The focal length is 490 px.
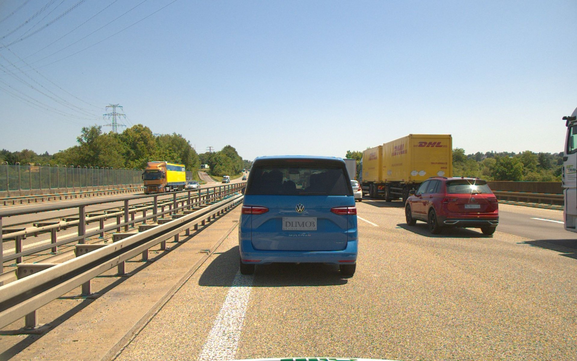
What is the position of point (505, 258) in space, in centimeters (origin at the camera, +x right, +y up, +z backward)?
(426, -154, -976)

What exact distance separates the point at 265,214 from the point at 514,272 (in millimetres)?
4386

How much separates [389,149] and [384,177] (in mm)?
2564

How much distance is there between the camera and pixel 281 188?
7.33 m

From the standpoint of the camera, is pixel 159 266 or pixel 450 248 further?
pixel 450 248

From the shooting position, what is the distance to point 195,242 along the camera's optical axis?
11.3 meters

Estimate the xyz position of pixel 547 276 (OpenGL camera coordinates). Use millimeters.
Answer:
(4128, -1530, -7880)

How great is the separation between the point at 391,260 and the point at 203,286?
4163 millimetres

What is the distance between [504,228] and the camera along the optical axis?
51.7 ft

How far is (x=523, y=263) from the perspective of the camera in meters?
9.06

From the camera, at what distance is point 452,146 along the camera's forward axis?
93.1 feet

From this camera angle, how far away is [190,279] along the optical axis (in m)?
7.24

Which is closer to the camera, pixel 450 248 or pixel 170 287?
pixel 170 287

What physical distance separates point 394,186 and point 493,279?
84.6 ft

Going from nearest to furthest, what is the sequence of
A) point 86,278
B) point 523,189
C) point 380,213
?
point 86,278 < point 380,213 < point 523,189

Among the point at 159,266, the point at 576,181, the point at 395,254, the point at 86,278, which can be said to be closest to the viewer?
the point at 86,278

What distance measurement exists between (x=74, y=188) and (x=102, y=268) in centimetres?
5693

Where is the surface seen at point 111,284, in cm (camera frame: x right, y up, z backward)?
(-250, -139, -667)

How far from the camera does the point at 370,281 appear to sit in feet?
24.4

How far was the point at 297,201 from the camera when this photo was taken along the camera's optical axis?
7182 millimetres

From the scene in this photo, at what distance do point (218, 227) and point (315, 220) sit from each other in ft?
26.1

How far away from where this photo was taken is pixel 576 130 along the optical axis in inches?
503

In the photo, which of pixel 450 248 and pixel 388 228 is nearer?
pixel 450 248
